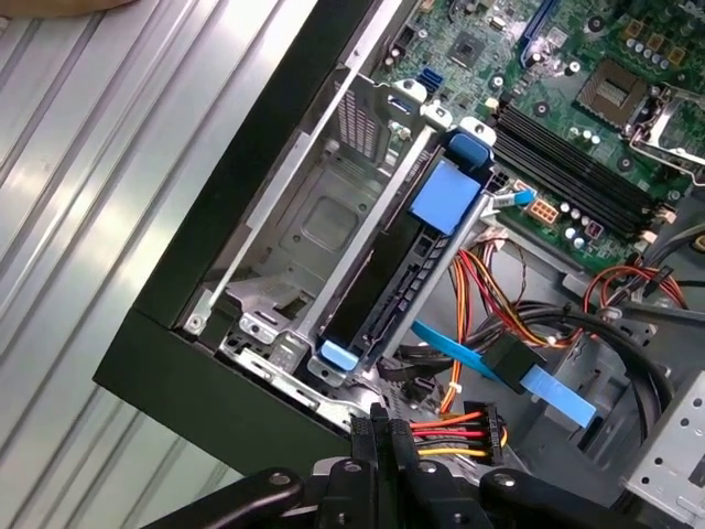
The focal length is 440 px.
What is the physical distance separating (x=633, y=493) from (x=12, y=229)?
0.45 m

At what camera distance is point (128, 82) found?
13.76 inches

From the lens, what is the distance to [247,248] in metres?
0.18

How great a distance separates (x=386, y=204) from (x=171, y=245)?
9.2 centimetres

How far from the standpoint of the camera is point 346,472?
106 millimetres

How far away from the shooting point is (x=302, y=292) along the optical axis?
34.1cm

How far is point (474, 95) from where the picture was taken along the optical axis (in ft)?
1.08

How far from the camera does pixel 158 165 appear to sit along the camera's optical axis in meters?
0.35

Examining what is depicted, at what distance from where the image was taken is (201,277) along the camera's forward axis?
17.7 centimetres

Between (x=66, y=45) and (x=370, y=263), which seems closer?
(x=370, y=263)

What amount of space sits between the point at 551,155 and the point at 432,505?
0.30 m

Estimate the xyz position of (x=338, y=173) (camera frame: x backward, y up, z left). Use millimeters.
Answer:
(-346, 77, 11)

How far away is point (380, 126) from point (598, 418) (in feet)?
0.92

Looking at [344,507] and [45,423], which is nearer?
[344,507]

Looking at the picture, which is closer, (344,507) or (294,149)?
(344,507)

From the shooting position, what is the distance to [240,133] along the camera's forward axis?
174 millimetres

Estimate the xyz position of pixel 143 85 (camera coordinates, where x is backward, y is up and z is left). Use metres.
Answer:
(-0.350, 0.150, 0.169)

